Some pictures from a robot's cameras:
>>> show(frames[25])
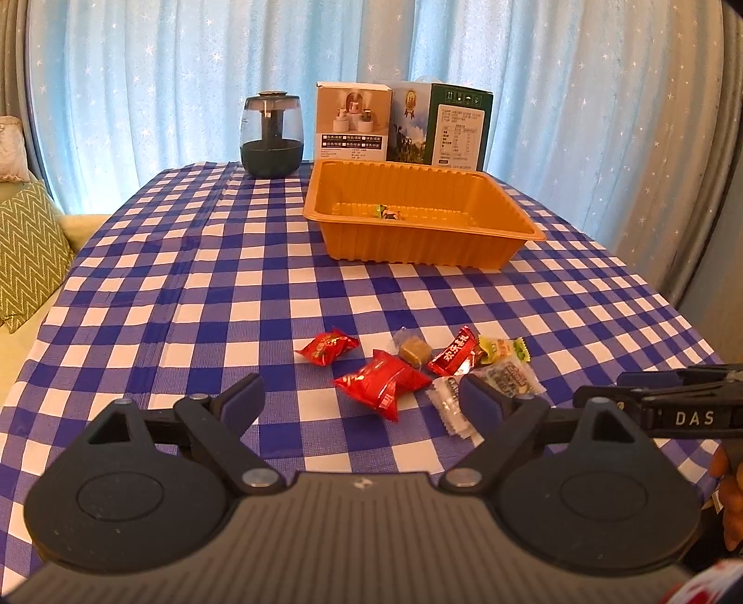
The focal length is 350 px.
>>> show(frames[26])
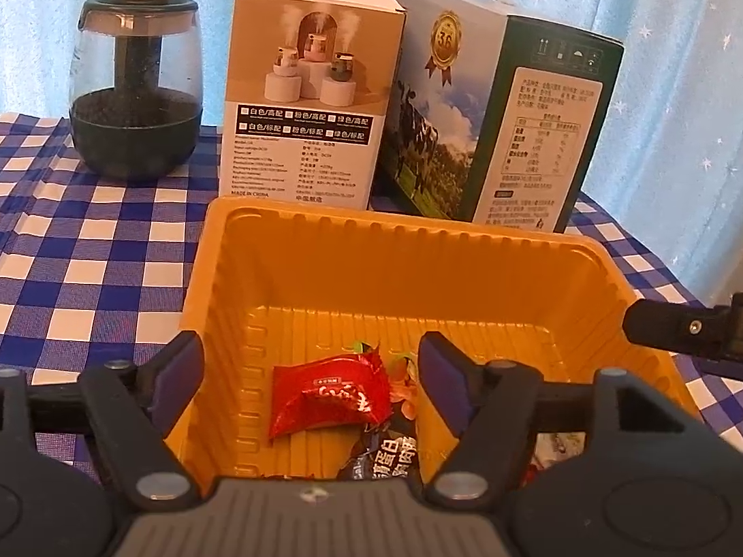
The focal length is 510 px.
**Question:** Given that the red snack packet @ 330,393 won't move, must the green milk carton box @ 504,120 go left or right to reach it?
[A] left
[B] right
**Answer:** [A]

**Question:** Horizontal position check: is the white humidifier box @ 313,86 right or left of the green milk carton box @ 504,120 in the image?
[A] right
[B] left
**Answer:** [B]

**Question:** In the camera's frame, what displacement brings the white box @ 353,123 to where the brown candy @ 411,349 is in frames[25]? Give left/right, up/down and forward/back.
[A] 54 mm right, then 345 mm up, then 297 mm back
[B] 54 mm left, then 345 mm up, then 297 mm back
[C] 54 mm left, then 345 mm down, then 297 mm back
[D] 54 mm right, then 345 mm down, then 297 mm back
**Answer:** [D]

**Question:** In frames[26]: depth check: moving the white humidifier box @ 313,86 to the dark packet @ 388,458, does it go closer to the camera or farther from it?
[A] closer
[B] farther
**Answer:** [A]

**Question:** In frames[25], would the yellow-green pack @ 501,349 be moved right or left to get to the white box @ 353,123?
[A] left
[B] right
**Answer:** [A]

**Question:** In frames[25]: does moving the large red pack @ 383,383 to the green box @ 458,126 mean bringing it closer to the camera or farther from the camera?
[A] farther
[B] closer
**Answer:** [A]

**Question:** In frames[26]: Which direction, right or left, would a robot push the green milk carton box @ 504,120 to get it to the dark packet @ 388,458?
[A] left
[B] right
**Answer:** [A]

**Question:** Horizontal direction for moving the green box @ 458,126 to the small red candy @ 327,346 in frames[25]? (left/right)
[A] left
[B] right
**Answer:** [A]

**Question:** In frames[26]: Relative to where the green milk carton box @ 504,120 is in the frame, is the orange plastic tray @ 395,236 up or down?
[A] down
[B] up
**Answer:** [A]

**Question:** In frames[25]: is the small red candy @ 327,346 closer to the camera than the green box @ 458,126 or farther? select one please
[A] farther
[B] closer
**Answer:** [B]

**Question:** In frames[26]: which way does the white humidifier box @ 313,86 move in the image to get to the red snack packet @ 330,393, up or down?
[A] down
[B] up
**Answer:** [A]

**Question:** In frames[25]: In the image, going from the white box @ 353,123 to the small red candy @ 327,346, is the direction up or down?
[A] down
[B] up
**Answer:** [A]

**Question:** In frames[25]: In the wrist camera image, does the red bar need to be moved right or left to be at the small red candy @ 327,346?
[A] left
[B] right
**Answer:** [A]

